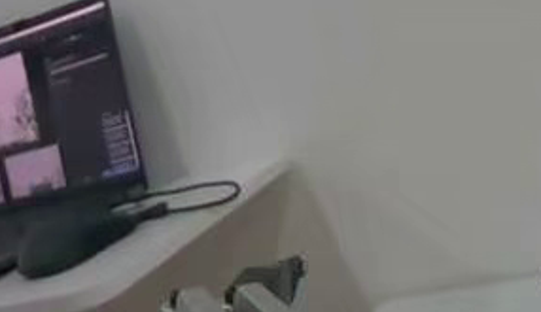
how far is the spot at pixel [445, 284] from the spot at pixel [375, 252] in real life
Looks like 94 mm.
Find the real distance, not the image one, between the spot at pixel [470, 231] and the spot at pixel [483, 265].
Roughly 44 mm in a straight line.
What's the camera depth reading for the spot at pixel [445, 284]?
The camera is 735 mm from the spot at pixel [445, 284].
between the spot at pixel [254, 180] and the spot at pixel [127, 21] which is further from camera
The spot at pixel [127, 21] is more distant.
